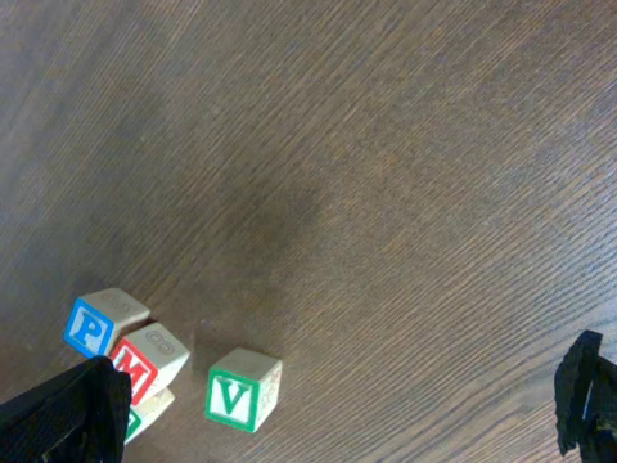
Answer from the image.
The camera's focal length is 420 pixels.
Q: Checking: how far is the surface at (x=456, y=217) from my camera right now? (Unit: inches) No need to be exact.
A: approx. 8 inches
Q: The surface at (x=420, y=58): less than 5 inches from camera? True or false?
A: false
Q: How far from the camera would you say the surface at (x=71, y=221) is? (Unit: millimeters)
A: approx. 282 millimeters
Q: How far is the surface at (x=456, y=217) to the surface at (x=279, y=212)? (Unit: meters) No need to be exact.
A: approx. 0.09 meters
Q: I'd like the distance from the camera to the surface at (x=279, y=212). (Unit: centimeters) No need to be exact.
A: approx. 23 centimeters
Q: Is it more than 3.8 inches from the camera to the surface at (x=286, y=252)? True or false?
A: true
